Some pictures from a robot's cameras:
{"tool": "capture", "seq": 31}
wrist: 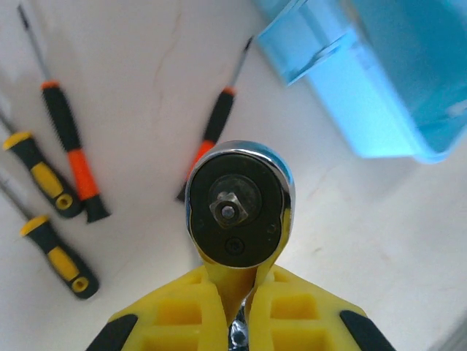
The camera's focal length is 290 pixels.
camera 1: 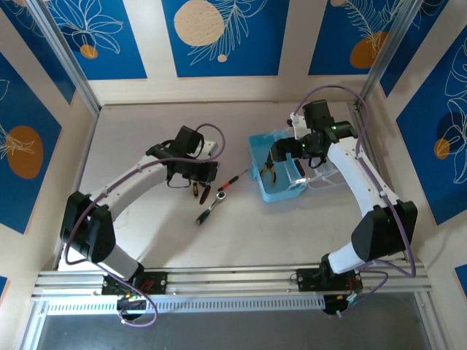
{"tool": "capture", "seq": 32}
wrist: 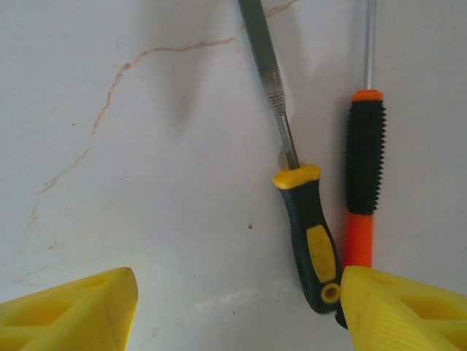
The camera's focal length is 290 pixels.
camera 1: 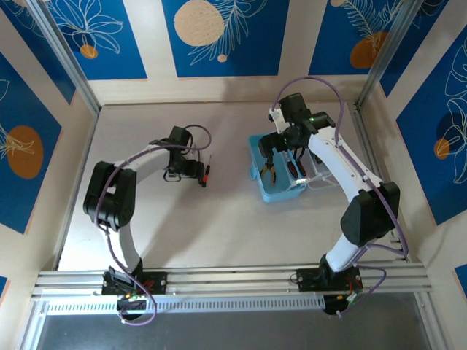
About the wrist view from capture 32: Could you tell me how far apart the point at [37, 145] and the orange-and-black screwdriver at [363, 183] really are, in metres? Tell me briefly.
It's about 0.118 m.
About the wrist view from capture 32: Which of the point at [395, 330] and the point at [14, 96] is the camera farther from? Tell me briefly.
the point at [14, 96]
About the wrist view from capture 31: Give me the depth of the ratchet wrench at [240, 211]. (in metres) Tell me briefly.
Roughly 0.069 m from the viewpoint.
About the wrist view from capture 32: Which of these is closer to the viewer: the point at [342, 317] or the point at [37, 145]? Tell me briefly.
Pretty sure it's the point at [37, 145].
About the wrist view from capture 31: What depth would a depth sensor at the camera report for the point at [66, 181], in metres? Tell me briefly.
0.186 m or so.
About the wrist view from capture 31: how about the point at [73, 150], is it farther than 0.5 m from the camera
No.
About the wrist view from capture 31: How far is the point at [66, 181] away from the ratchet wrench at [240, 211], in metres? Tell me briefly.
About 0.160 m.
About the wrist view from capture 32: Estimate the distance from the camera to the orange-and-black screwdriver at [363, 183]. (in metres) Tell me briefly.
Approximately 0.108 m.
